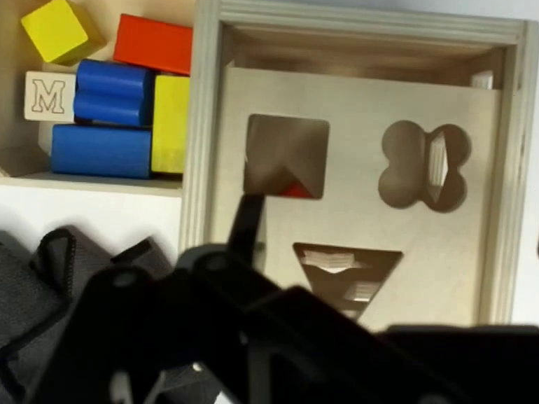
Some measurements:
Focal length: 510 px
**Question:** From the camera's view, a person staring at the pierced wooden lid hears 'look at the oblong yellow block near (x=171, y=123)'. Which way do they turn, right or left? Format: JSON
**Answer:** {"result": "left"}

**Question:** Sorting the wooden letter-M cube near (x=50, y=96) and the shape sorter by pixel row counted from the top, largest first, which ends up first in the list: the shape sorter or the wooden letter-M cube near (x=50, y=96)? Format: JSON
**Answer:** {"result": "the wooden letter-M cube"}

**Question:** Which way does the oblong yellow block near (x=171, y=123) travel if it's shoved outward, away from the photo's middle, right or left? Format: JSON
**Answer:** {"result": "left"}

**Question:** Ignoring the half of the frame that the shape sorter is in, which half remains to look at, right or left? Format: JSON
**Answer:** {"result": "left"}

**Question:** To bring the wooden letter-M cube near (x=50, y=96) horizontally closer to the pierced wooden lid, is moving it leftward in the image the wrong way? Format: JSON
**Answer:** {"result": "yes"}

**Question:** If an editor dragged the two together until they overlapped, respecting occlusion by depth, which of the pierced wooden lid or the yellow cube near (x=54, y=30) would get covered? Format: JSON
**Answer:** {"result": "the yellow cube"}

